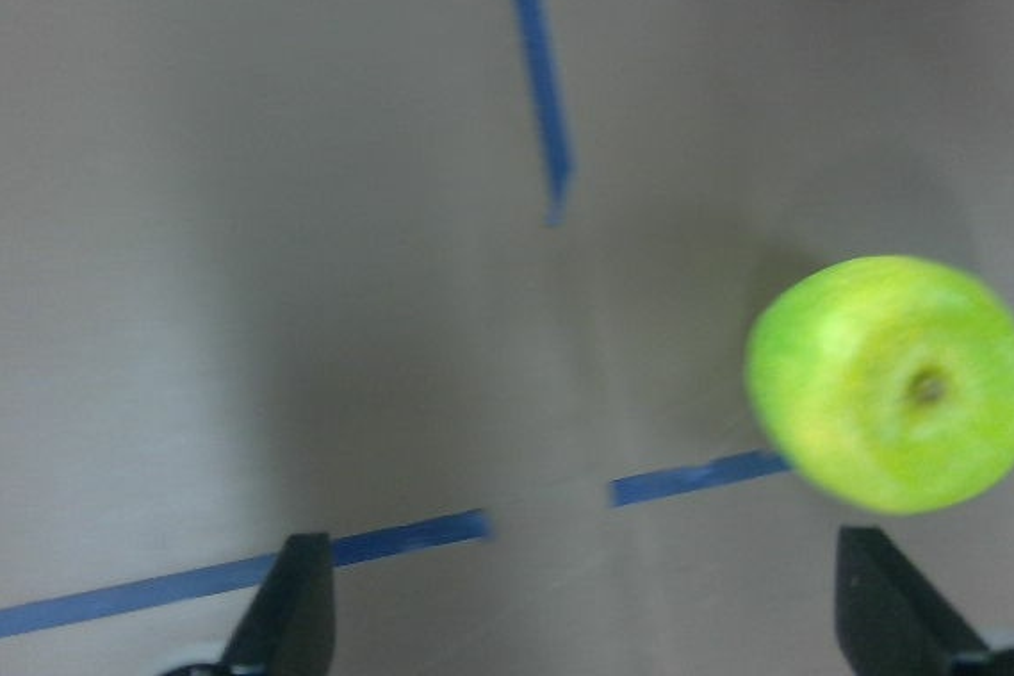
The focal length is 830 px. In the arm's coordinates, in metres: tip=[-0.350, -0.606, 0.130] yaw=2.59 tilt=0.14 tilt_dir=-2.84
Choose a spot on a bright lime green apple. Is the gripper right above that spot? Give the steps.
Bright lime green apple: at (895, 386)
Spot straight below the gripper: (518, 410)
Error right in the image: about 0.107 m
Error up in the image: about 0.014 m
Image right, in the arm's axes = (cos(yaw), sin(yaw)) = (cos(2.59), sin(2.59)) = (-0.852, 0.524)
Image up, in the arm's axes = (-sin(yaw), cos(yaw)) = (-0.524, -0.852)
Move = error right * image right + error up * image up = 0.107 * (-0.852, 0.524) + 0.014 * (-0.524, -0.852) = (-0.098, 0.044) m
New position = tip + move = (-0.350, -0.606) + (-0.098, 0.044) = (-0.448, -0.562) m
Length of the move = sqrt((-0.098)^2 + 0.044^2) = 0.107 m
Lined up (within 0.02 m)? 0.107 >= 0.02, so no
